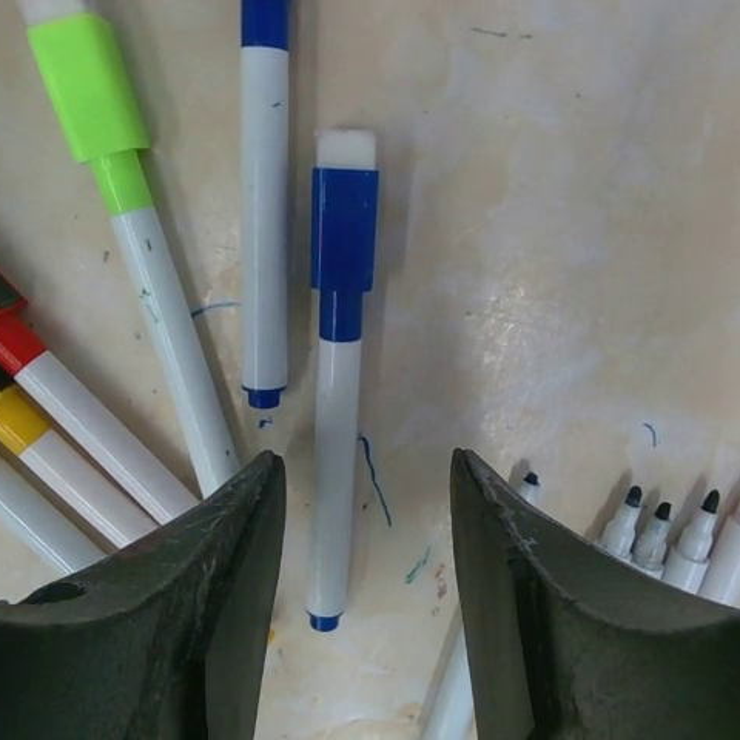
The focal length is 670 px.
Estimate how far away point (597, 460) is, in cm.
15.9
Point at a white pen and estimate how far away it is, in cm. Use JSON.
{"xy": [346, 147], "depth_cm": 12.7}
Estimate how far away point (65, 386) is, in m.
0.14
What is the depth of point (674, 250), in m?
0.15
